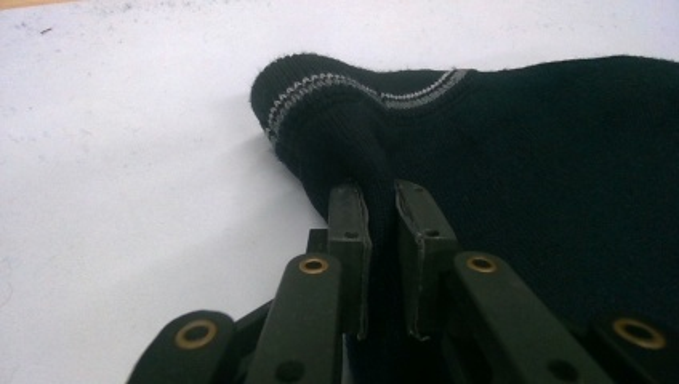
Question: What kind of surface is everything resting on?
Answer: A flat white surface

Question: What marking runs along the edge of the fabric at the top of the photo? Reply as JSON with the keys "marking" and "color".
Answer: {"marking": "stripes", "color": "light grey"}

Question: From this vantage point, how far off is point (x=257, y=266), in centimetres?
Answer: 10.9cm

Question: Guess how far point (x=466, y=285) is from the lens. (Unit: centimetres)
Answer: 6.3cm

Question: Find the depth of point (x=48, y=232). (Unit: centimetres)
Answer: 10.7cm

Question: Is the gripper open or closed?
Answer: Partly open, with a narrow gap

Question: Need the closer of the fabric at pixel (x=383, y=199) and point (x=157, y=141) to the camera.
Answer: The fabric at pixel (x=383, y=199)

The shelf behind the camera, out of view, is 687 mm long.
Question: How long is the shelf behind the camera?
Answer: 687 mm

